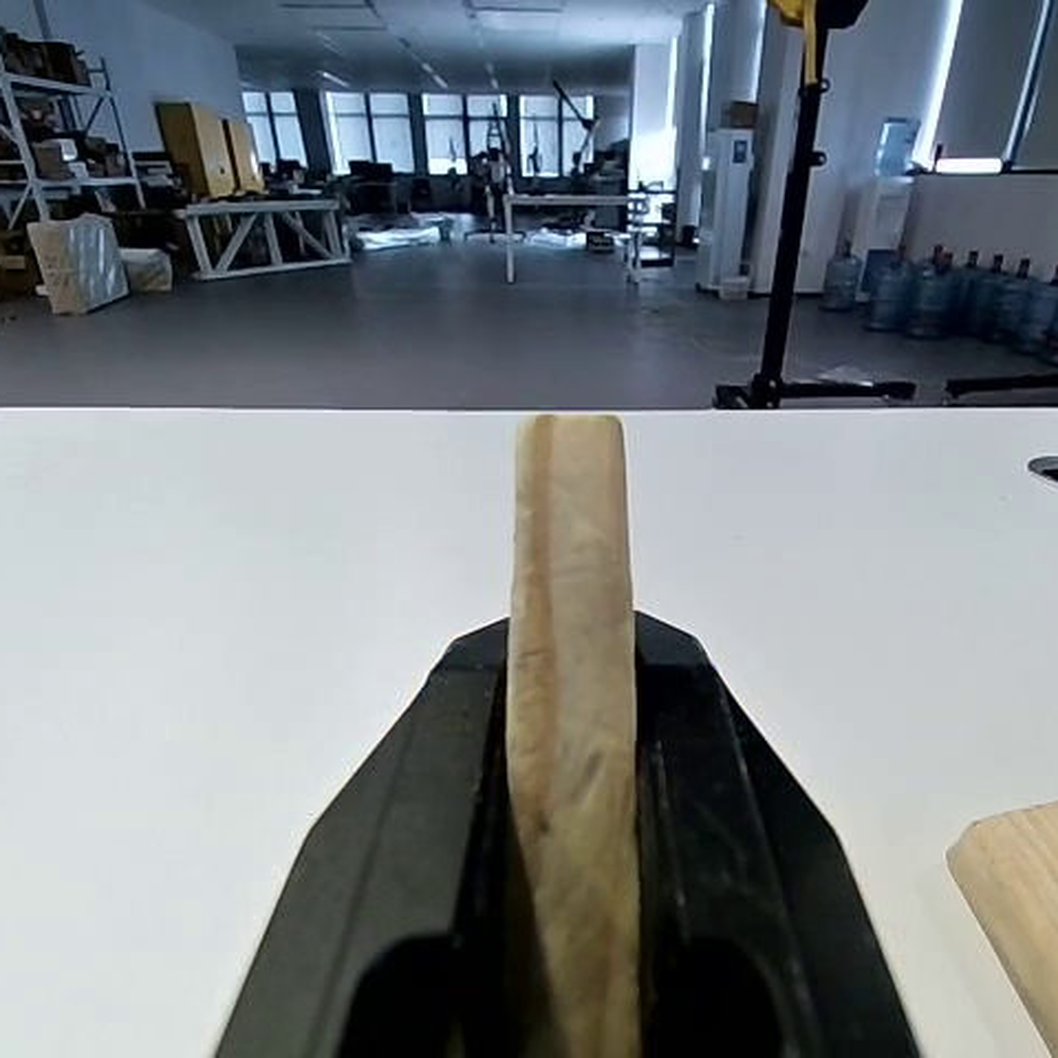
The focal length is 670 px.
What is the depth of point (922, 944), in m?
0.145
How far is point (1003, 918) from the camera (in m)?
0.133
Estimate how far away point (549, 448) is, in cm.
7.5
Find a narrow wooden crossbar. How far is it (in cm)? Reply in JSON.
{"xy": [569, 532], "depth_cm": 7.1}
